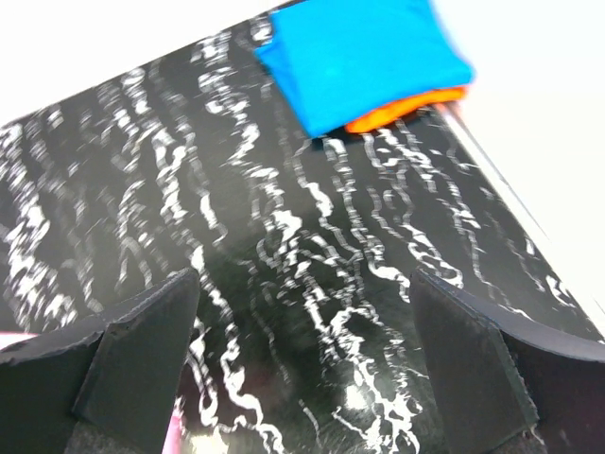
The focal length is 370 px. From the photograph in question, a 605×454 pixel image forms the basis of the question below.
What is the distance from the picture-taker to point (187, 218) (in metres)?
0.50

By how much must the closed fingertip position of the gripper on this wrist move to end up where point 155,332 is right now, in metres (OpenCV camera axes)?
(-0.043, 0.010, -0.041)

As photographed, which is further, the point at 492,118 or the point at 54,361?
the point at 492,118

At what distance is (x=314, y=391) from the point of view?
41.7 cm

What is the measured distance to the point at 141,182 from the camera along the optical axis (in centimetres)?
52.1

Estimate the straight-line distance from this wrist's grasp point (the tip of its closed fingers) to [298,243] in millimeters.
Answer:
324

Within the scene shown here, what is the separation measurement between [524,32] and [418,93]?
0.435 feet

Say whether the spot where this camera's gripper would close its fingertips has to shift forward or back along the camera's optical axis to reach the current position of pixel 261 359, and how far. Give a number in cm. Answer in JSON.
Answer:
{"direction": "forward", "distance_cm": 28.3}

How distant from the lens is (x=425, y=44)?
20.22 inches

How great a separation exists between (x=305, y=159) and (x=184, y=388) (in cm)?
32.6

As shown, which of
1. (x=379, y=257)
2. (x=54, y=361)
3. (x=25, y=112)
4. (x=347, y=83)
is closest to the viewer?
(x=54, y=361)

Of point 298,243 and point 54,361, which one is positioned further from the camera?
point 298,243

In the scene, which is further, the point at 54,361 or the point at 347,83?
the point at 347,83

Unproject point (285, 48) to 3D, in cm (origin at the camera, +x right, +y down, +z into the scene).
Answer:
(-2.9, -25.7, 51.8)

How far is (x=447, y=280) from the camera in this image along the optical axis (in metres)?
0.45

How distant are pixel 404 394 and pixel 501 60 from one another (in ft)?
1.36

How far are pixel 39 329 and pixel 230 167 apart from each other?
319mm

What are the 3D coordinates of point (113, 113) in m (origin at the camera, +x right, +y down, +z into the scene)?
(-0.295, -0.180, 0.563)

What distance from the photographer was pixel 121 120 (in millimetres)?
558

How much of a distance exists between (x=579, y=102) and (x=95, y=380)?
477 millimetres

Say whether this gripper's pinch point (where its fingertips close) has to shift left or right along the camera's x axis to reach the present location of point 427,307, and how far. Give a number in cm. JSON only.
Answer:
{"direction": "right", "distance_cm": 4.4}

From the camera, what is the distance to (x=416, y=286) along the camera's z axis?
14.4 centimetres

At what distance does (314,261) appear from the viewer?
0.46 m

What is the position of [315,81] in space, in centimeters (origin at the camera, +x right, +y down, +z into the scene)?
(1.2, -20.4, 50.5)

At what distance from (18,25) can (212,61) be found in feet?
0.81

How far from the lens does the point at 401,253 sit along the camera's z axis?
46.0 centimetres

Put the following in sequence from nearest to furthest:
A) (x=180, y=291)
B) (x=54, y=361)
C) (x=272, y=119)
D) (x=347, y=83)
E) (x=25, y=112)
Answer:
(x=54, y=361) < (x=180, y=291) < (x=347, y=83) < (x=272, y=119) < (x=25, y=112)
